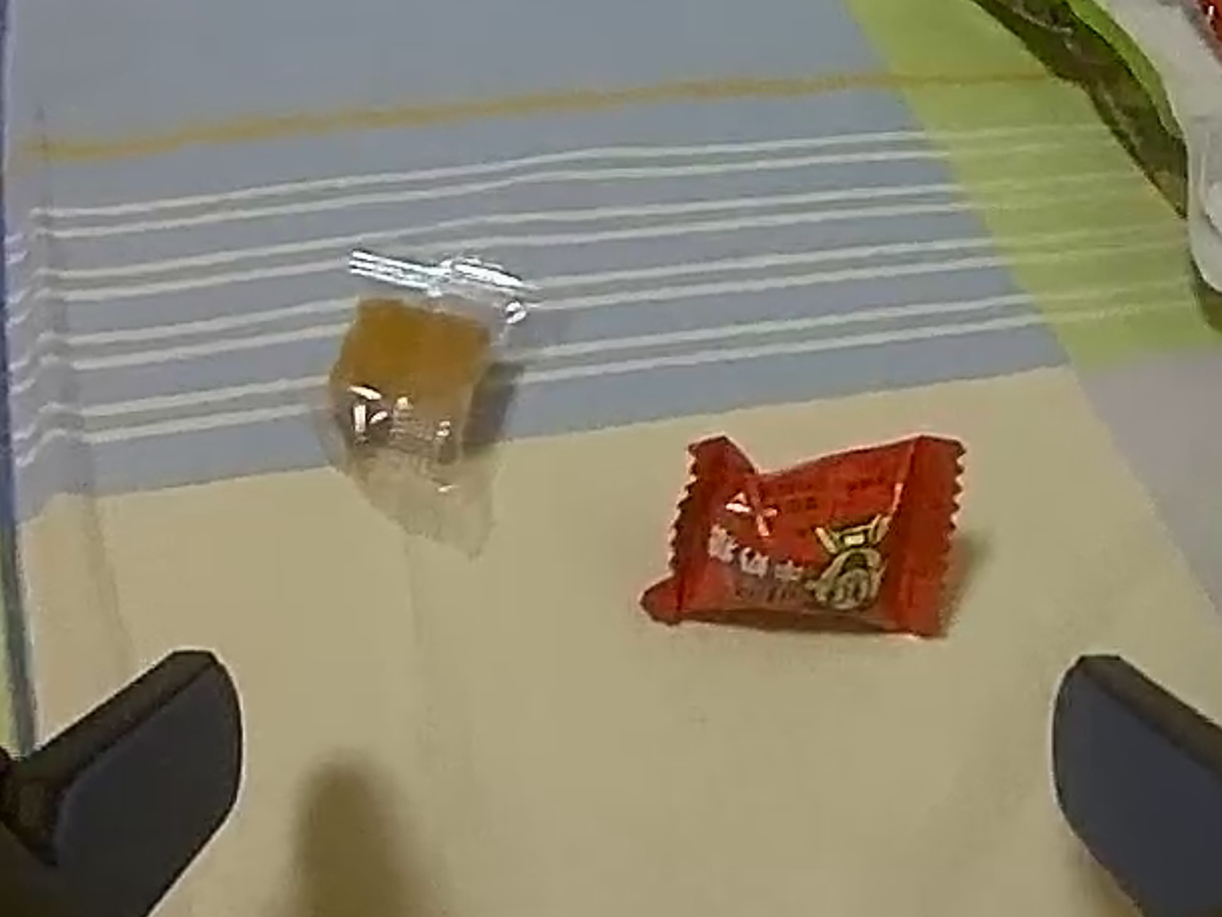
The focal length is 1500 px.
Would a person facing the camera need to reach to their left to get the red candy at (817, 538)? yes
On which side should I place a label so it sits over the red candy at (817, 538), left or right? right
